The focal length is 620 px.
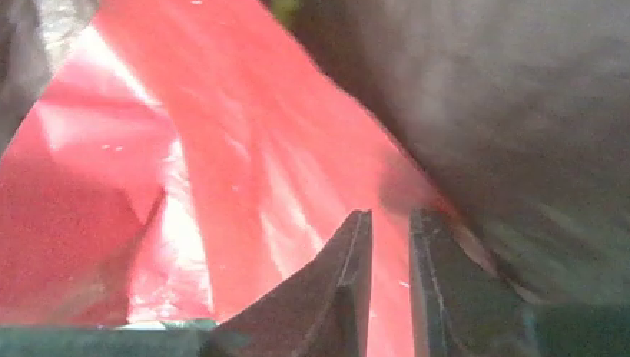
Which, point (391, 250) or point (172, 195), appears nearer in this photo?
point (391, 250)

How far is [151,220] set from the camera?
0.238 meters

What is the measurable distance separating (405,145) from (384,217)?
2.0 centimetres

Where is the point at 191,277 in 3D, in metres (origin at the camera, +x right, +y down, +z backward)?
(-0.044, 0.035, -0.234)

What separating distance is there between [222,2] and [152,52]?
3.8 cm

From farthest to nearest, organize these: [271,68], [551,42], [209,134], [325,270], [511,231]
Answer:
[209,134] > [271,68] > [511,231] > [551,42] > [325,270]

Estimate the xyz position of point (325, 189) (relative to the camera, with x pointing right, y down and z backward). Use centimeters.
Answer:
(0.4, 0.3, -18.0)

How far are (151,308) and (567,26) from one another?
0.178m

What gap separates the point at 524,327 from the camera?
0.038 metres

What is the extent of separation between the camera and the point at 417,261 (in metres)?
0.113

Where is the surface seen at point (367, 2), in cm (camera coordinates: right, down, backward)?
(1.3, -4.4, -15.1)

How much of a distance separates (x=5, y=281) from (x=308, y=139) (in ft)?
0.372

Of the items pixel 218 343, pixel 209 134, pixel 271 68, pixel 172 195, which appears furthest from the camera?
pixel 172 195

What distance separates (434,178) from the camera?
0.525 feet

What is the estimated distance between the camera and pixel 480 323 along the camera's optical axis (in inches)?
3.00

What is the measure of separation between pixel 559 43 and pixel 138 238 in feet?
0.559

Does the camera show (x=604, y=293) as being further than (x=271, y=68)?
No

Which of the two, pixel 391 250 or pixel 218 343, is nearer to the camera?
pixel 218 343

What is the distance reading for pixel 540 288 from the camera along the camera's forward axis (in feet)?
0.492

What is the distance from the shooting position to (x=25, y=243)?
221mm

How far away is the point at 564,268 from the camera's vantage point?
0.144 meters

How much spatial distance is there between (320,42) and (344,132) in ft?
0.087

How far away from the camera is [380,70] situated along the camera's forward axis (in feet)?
0.521
